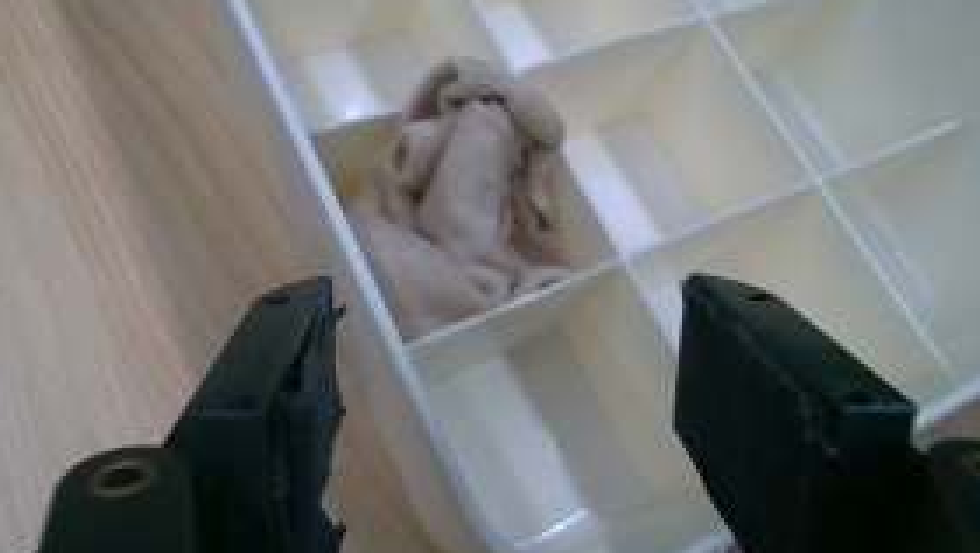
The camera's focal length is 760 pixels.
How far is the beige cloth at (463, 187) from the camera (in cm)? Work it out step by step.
Real size ≈ 5.6 cm
Opposite edges: (421, 82), (508, 300)
Size in pixels = √((508 - 421)² + (300 - 82)²) = 235 px
Depth = focal length · real size / size in pixels = 760 · 5.6 / 235 = 18.1 cm
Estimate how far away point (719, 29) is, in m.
0.227
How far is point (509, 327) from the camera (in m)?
0.189
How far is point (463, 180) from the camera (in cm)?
17.7
